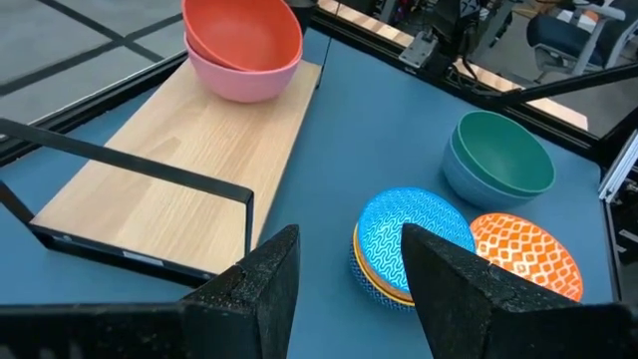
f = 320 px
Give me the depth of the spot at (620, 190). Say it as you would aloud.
seventy-one centimetres
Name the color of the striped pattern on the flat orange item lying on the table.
It's not striped; it has white spots.
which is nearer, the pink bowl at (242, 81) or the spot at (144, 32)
the pink bowl at (242, 81)
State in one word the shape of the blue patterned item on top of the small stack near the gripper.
Round
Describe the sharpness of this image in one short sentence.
The image is slightly soft, but the main objects are easy to make out.
